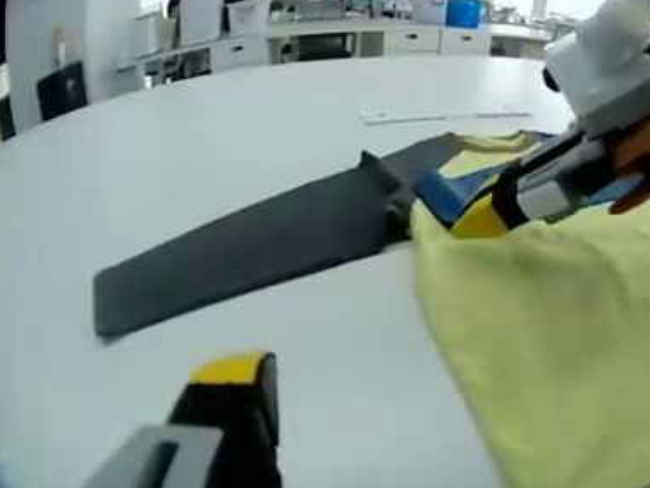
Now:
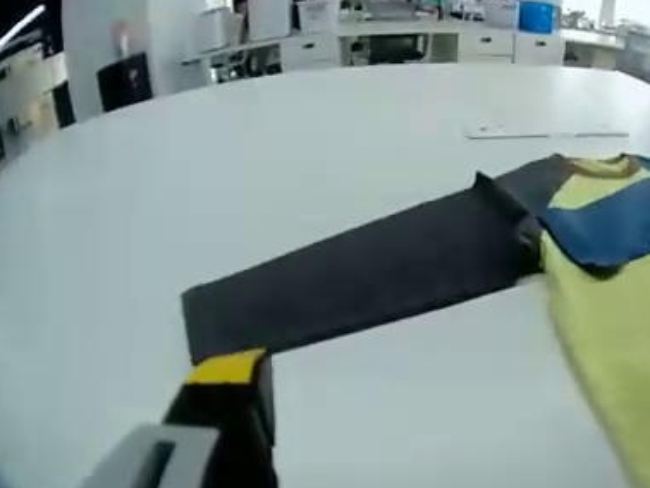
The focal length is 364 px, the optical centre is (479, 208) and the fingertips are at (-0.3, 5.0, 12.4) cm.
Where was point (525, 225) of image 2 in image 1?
[397, 196]
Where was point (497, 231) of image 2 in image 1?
[371, 202]
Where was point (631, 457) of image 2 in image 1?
[492, 425]
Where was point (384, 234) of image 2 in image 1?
[269, 210]
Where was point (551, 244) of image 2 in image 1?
[422, 213]
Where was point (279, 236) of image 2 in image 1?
[181, 218]
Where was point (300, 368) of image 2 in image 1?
[181, 333]
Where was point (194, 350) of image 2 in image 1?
[98, 326]
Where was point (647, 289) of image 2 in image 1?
[524, 253]
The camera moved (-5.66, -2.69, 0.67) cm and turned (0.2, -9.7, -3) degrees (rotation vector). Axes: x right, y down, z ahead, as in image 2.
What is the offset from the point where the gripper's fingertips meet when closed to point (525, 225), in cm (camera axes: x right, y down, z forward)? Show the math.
Same point in image 1: (397, 196)
Lens distortion: small
Corrected for the turn = (397, 196) rotated by (-0.2, 9.7, 3) degrees = (461, 195)
Disparity in x = 461 - 525 = -64 px
Pixels from centre = 461 - 479 = -18 px
Depth = (focal length · move right - pixels from centre · move ahead) / disparity = (364 · (-5.66) - (-18) · 0.67) / (-64) = (-2060.24 - (-12.06)) / (-64) = -2048.18 / (-64) = 32.0 cm
Right of the camera = (x - centre x) · depth / focal length = (525 - 479) · 32.0 / 364 = 4.0 cm
Down from the camera = (y - centre y) · depth / focal length = (225 - 208) · 32.0 / 364 = 1.5 cm
From the fingertips = (right, down, depth) - fingertips = (4.0, 1.5, 32.0) - (-0.3, 5.0, 12.4) = (4.3, -3.5, 19.6) cm
Would the fingertips close on that exact spot? no
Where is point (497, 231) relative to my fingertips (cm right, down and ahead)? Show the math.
Same point in image 1: (371, 202)
Lens distortion: small
Corrected for the turn = (371, 202) rotated by (-0.2, 9.7, 3) degrees = (436, 200)
Disparity in x = 436 - 497 = -61 px
Pixels from centre = 436 - 479 = -43 px
Depth = (focal length · move right - pixels from centre · move ahead) / disparity = (364 · (-5.66) - (-43) · 0.67) / (-61) = (-2060.24 - (-28.81)) / (-61) = -2031.43 / (-61) = 33.3 cm
Right of the camera = (x - centre x) · depth / focal length = (497 - 479) · 33.3 / 364 = 1.6 cm
Down from the camera = (y - centre y) · depth / focal length = (231 - 208) · 33.3 / 364 = 2.1 cm
From the fingertips = (right, down, depth) - fingertips = (1.6, 2.1, 33.3) - (-0.3, 5.0, 12.4) = (1.9, -2.9, 20.9) cm
Would the fingertips close on that exact spot? no
